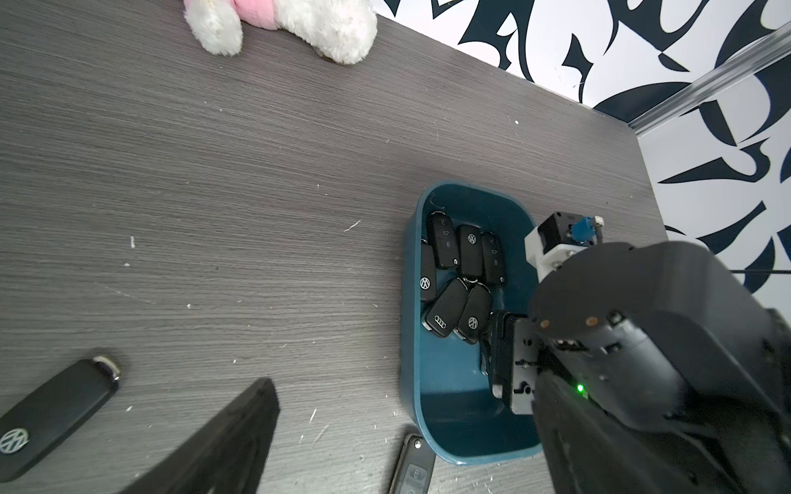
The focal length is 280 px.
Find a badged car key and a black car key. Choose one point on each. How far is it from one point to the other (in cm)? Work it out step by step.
Badged car key: at (473, 320), depth ~ 31.5 cm
Black car key: at (441, 318), depth ~ 29.6 cm
Gap across the image ~ 4.1 cm
Depth gap = 31.5 - 29.6 = 1.9 cm
Distance = sqrt(gap across the image**2 + depth gap**2) = sqrt(4.1**2 + 1.9**2) = 4.5 cm
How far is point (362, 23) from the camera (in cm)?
28.6
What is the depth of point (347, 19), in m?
0.28
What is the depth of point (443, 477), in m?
0.28
